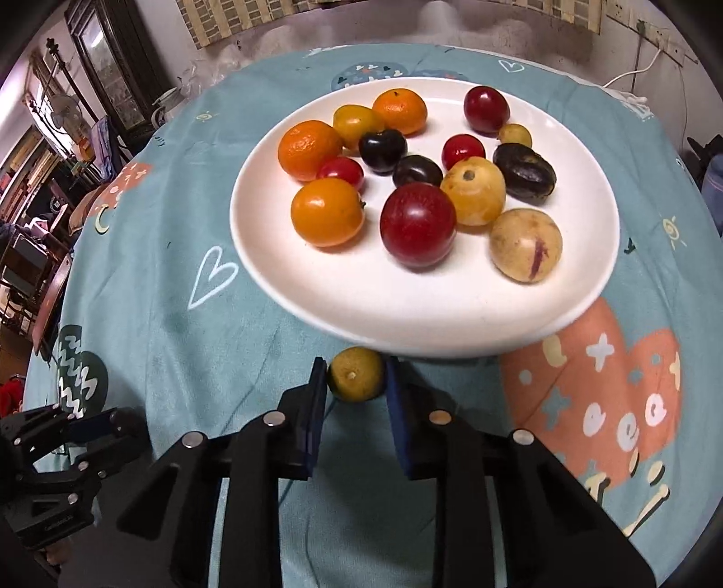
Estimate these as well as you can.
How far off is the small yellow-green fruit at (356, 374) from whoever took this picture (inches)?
4 in

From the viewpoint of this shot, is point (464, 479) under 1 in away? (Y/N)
N

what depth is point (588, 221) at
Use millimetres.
121 mm

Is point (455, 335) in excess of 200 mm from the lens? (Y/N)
N

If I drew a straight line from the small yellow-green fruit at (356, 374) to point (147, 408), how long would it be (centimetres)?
16 cm

